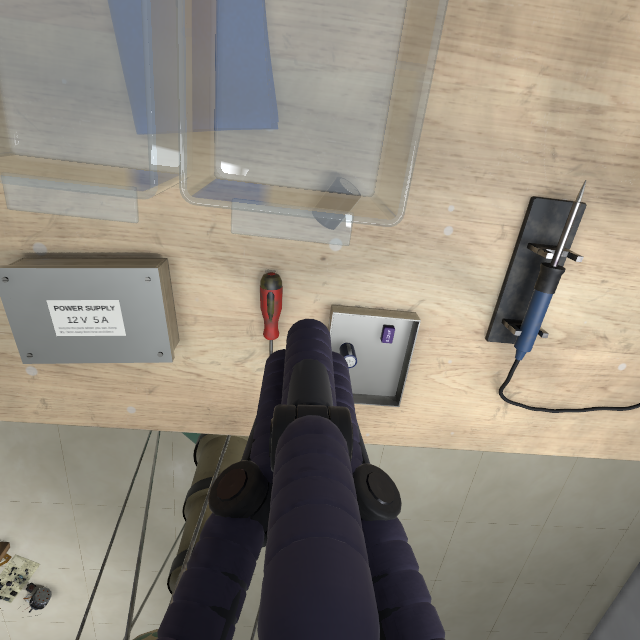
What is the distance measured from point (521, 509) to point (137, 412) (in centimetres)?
182.4

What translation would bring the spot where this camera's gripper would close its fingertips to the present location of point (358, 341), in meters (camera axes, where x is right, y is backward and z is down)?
(0.050, -0.369, 0.009)

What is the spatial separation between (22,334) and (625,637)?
2.86 meters

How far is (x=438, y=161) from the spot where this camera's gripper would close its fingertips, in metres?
0.36

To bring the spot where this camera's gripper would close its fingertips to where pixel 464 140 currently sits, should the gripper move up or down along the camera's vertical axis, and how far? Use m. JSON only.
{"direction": "up", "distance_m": 0.192}

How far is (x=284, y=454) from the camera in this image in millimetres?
72

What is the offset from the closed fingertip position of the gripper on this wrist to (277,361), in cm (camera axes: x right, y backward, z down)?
(-0.9, -0.1, -0.4)

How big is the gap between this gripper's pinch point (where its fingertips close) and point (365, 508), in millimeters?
47

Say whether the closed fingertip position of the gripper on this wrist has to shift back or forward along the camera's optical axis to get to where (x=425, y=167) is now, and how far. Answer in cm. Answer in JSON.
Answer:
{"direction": "forward", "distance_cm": 28.9}

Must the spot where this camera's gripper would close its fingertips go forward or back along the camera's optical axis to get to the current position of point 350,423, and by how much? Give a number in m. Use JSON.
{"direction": "back", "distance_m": 0.046}

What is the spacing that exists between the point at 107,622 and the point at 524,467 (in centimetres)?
206.1

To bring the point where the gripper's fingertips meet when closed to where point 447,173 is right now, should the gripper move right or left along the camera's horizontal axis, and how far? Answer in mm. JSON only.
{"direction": "right", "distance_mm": 132}

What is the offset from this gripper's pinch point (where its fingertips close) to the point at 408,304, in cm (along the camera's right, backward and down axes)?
(10.6, -35.3, -3.5)

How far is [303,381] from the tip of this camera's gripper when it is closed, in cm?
3.0

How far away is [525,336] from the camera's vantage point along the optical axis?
0.46 m

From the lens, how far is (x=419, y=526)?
182.2cm

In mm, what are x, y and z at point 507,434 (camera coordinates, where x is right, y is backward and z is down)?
(257, -574, 157)

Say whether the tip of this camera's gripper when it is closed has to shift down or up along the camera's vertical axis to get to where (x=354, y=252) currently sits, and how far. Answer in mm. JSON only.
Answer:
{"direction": "up", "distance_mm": 90}

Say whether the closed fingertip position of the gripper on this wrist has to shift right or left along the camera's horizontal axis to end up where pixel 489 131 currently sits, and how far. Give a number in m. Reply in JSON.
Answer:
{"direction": "right", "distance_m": 0.169}

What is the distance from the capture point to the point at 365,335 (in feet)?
1.62
